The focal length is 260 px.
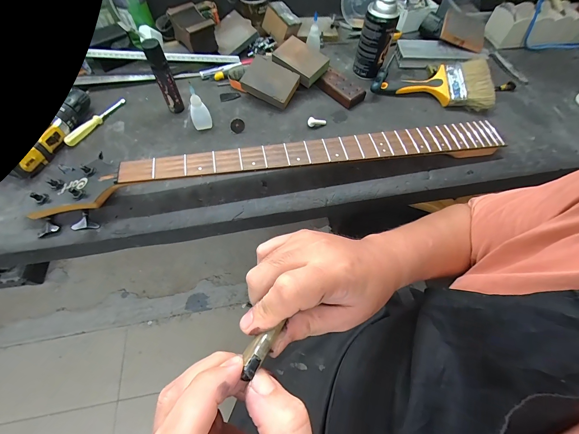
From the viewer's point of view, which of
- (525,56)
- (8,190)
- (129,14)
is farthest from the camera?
(525,56)

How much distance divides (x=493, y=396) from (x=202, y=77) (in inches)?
27.07

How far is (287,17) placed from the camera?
2.048 ft

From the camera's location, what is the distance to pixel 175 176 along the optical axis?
39.2 centimetres

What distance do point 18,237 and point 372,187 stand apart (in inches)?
21.69

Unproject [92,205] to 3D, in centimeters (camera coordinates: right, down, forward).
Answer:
(-28.5, -1.7, 37.9)

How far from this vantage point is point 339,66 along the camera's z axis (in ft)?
2.079

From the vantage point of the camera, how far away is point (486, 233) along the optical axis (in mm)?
308

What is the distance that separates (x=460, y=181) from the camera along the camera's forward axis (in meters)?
0.454

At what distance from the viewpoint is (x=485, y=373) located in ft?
0.704

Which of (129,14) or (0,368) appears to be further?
(0,368)

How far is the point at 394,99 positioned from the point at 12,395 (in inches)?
59.81

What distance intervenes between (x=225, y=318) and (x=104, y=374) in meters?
0.456

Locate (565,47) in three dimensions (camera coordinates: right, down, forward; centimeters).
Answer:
(68.7, -42.1, 65.1)

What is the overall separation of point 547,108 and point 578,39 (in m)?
0.273

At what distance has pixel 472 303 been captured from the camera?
0.795 ft

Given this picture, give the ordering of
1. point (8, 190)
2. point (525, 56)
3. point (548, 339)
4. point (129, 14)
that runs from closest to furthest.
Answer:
point (548, 339)
point (8, 190)
point (129, 14)
point (525, 56)

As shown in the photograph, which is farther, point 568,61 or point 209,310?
point 209,310

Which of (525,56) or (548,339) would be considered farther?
(525,56)

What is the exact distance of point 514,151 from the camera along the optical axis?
19.36 inches

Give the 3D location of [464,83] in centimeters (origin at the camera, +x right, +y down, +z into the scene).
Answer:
(35.8, -27.2, 53.3)

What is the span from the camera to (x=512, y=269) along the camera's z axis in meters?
0.247

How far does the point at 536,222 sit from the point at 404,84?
415 mm
